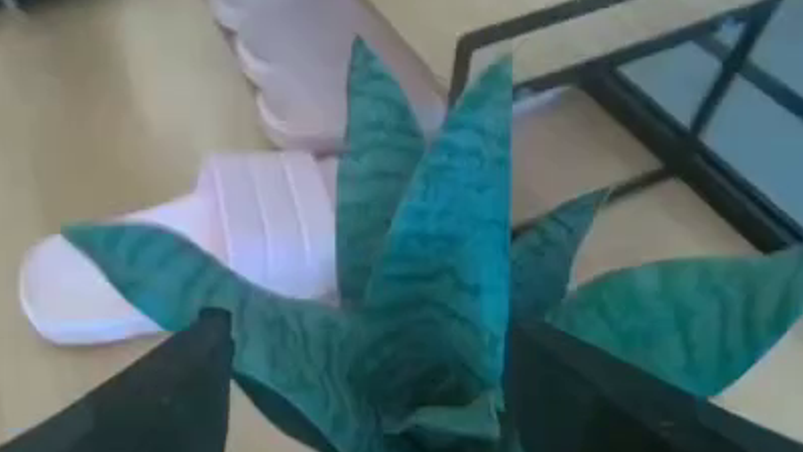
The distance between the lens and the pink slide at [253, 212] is 429 mm.
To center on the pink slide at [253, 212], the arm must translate left.
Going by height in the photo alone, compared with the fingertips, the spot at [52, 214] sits higher.
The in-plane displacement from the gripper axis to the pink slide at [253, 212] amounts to 52 mm to the left and 79 mm down.
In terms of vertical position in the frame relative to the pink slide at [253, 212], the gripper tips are further down.
